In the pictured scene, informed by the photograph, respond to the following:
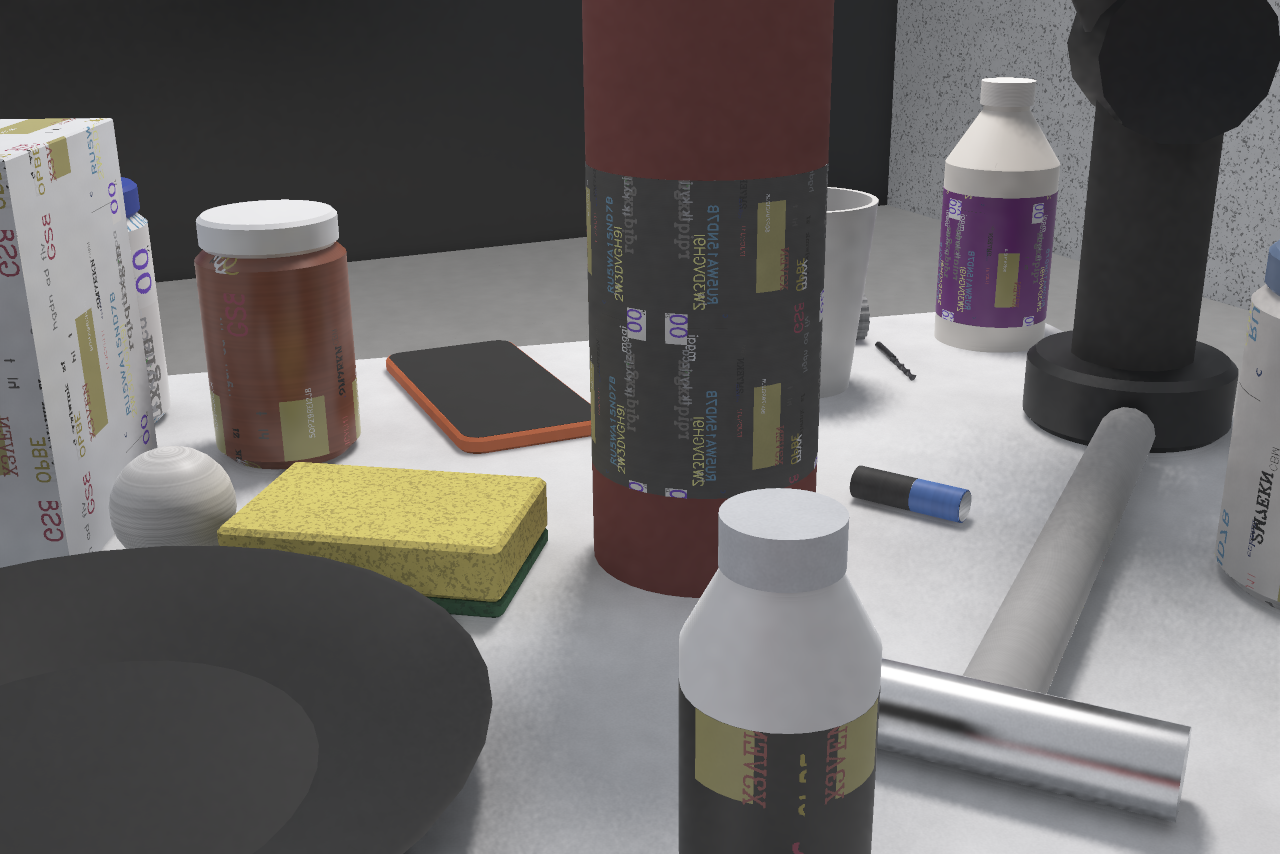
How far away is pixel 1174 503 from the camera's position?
0.595m

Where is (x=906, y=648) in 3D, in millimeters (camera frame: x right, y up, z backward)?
(92, -76, -478)

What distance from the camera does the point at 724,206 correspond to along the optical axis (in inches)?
18.31

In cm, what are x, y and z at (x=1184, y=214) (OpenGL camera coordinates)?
(24.8, 9.7, -63.0)

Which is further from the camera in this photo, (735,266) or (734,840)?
(735,266)

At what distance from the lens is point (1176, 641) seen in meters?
0.481

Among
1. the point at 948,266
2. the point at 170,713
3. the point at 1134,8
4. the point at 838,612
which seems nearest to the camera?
the point at 838,612

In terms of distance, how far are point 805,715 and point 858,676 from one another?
1.5 cm

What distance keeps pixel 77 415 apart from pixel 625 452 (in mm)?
214

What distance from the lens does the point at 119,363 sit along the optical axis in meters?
0.581

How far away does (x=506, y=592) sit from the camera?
19.99 inches

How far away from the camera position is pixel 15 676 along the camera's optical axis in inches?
17.96

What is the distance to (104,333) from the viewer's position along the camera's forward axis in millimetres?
565

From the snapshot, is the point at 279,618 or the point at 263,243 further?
the point at 263,243

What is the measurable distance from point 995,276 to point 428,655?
1.541 feet

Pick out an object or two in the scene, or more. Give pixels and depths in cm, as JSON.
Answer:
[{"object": "phone", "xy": [491, 396], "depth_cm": 71.2}, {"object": "ball", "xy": [171, 499], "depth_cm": 51.8}]

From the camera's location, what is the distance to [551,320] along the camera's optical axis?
3554mm

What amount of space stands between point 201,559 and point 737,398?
0.202 metres
